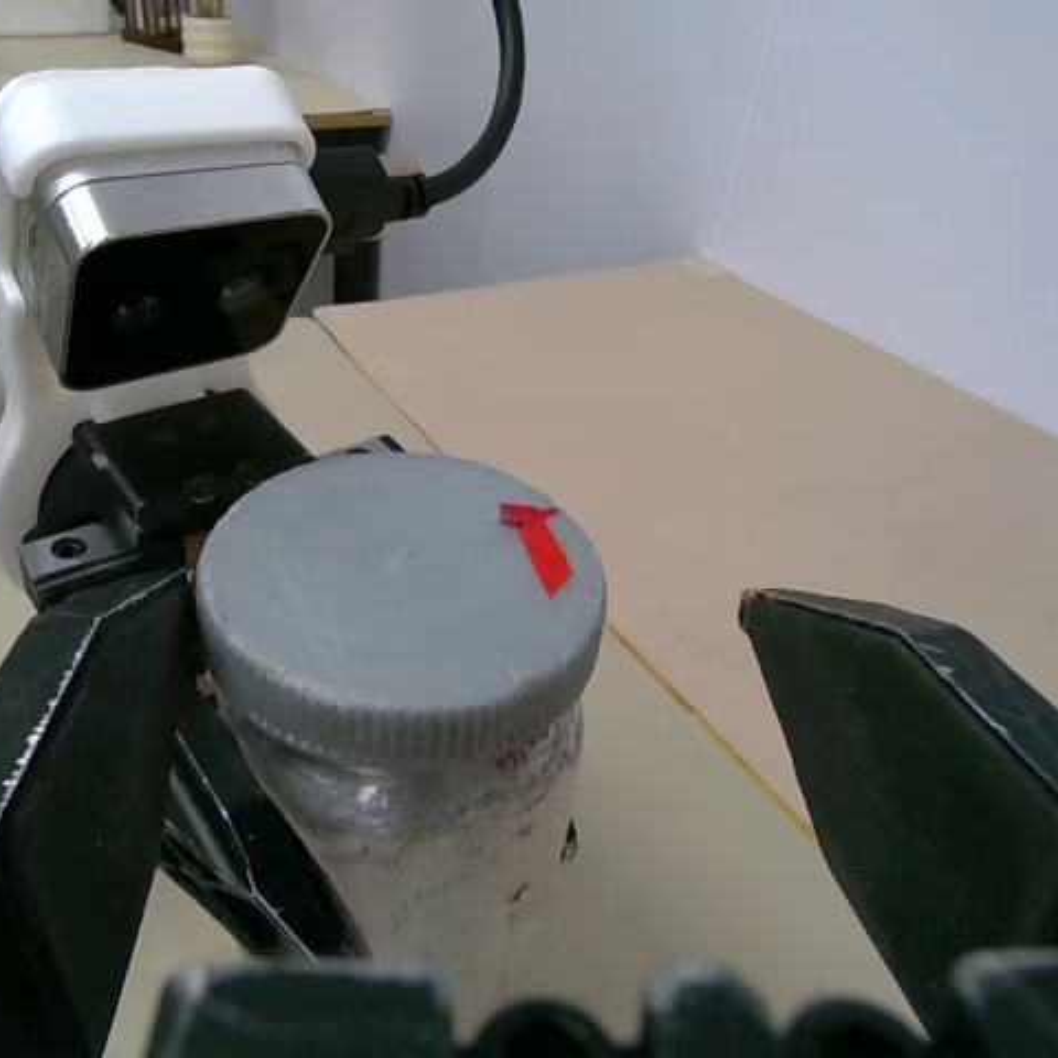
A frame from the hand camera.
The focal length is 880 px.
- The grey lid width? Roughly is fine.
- 0.04 meters
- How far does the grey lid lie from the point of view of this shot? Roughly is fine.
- 0.09 meters
